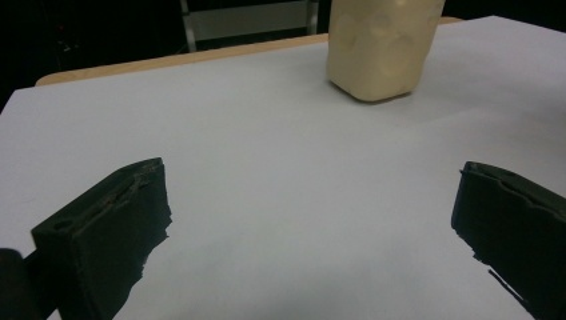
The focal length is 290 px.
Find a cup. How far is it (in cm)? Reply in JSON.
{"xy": [381, 46], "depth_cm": 25.5}
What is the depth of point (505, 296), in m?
0.148
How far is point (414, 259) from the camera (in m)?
0.164
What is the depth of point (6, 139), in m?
0.253
